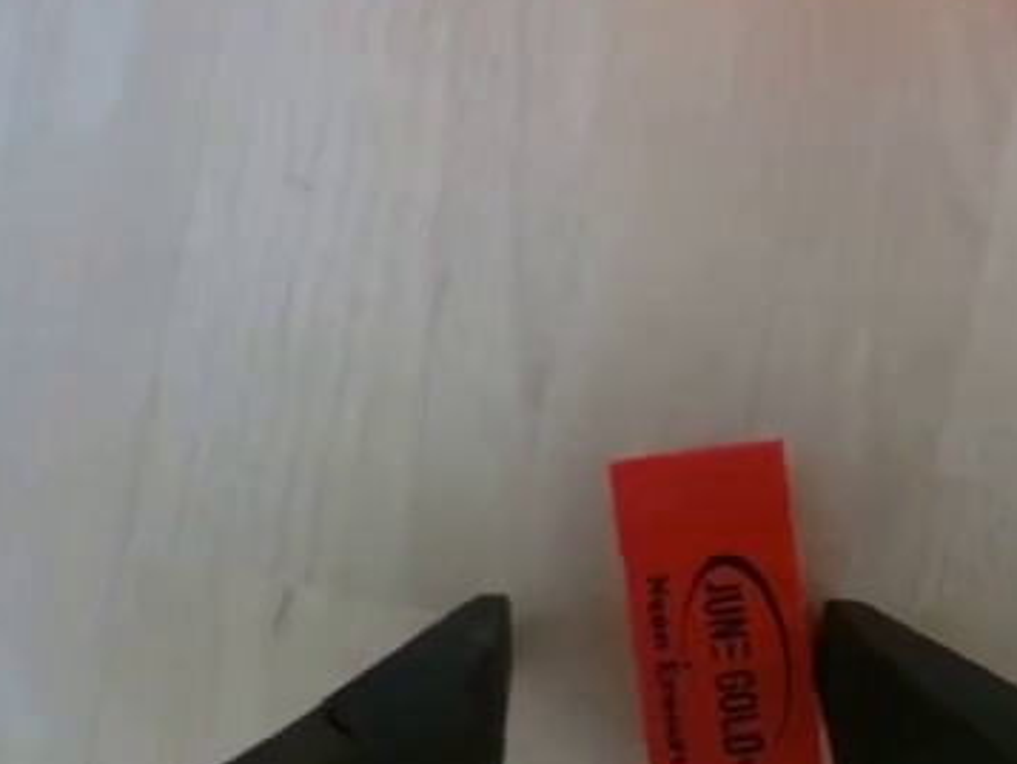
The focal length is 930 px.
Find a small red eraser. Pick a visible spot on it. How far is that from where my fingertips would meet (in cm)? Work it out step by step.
Where the fingertips would meet: at (671, 647), depth: about 11.0 cm
Small red eraser: at (702, 500), depth: about 9.7 cm
Ahead = object depth - fingertip depth = 9.7 - 11.0 = -1.3 cm
Right of the fingertips: about 0.2 cm
Down from the fingertips: about -1.8 cm
Distance = sqrt(ahead^2 + right^2 + down^2) = sqrt((-1.3)^2 + 0.2^2 + (-1.8)^2) = 2.2 cm
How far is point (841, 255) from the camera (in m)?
0.100
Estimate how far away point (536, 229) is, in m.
0.102
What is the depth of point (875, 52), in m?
0.099
